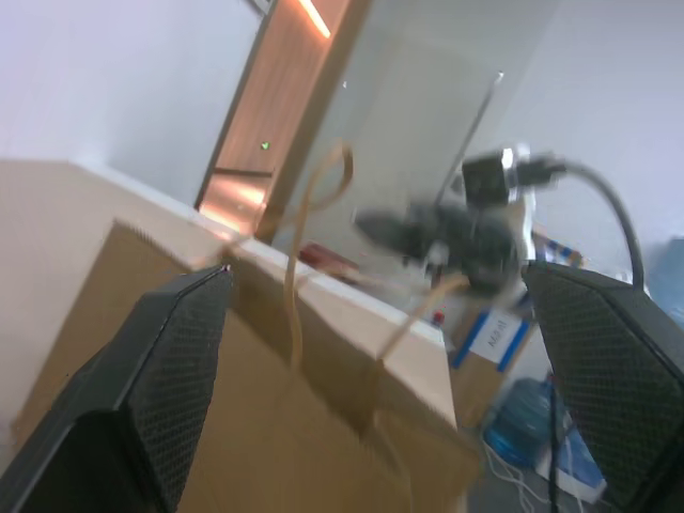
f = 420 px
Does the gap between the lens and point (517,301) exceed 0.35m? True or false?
false

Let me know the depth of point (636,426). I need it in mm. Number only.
64

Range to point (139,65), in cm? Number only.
83.3

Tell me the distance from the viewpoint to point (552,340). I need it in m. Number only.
0.089

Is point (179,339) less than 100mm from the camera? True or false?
true

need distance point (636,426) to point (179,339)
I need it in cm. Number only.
7.4

